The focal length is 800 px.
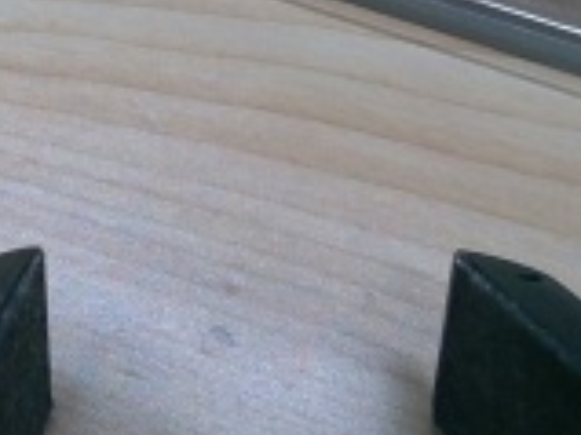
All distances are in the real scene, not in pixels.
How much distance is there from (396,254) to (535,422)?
0.050 meters

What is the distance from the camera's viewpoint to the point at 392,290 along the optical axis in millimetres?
118

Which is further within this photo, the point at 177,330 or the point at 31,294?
the point at 177,330

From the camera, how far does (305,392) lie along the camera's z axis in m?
0.107

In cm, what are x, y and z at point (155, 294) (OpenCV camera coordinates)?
(-2.0, 1.1, 11.3)

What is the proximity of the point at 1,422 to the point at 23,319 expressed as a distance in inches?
0.54

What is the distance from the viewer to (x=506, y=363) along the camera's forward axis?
80 mm

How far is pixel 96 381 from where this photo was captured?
0.104 m

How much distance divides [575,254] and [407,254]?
25 millimetres

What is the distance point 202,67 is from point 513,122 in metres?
0.053

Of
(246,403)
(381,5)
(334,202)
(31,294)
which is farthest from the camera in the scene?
(381,5)

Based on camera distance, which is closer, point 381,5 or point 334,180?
point 334,180

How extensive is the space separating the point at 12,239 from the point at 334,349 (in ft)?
0.164

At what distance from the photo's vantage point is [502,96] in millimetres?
142

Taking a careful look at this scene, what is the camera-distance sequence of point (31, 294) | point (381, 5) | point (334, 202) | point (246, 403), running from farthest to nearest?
1. point (381, 5)
2. point (334, 202)
3. point (246, 403)
4. point (31, 294)

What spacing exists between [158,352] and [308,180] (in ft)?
0.123

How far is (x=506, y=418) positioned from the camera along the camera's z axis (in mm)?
79

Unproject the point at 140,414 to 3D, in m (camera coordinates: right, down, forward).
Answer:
(-0.020, 0.026, 0.103)

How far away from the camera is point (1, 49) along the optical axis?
137mm

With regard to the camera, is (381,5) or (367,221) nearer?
(367,221)

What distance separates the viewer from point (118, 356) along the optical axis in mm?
107

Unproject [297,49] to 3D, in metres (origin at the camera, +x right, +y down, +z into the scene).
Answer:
(0.001, -0.029, 0.144)

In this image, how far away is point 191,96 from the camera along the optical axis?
13.5 cm
